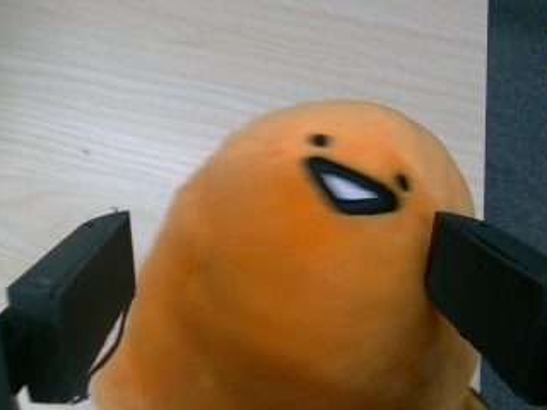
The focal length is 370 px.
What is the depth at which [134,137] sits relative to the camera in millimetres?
244

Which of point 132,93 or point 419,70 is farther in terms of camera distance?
point 419,70

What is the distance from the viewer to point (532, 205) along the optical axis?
99.0cm

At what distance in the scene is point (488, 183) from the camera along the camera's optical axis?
100.8 centimetres

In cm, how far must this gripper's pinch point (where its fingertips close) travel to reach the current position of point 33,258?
16.8

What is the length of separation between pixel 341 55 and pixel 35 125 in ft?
0.75

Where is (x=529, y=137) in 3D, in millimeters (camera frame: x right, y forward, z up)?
(710, 1082, 189)

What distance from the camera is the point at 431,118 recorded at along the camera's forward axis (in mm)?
264

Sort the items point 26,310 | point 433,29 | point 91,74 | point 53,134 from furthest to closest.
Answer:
point 433,29
point 91,74
point 53,134
point 26,310

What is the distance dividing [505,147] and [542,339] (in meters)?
1.17

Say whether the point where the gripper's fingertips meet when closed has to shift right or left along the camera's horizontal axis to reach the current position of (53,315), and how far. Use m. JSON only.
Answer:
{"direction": "left", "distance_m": 0.038}

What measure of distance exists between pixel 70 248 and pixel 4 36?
1.008ft

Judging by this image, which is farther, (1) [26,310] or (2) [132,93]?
(2) [132,93]

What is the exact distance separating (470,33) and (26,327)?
0.35 m

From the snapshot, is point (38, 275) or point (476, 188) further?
point (476, 188)

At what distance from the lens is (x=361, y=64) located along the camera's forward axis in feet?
0.94

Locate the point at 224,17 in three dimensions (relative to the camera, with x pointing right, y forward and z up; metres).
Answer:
(-0.040, 0.303, 0.154)

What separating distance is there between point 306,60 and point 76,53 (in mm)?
179

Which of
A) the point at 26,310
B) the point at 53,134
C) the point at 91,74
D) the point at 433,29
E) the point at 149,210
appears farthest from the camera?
the point at 433,29

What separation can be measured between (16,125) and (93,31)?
0.10 meters

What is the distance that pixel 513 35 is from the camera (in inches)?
49.78

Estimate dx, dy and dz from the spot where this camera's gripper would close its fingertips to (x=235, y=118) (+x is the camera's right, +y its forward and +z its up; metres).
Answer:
(-0.028, 0.143, 0.066)

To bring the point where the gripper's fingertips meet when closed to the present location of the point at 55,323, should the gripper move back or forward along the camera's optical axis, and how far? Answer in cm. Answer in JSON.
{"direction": "back", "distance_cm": 5.2}

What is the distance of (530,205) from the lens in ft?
3.25

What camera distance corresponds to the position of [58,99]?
0.841ft

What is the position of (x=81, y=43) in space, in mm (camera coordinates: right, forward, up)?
(-152, 282, 128)

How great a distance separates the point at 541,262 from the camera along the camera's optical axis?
0.239ft
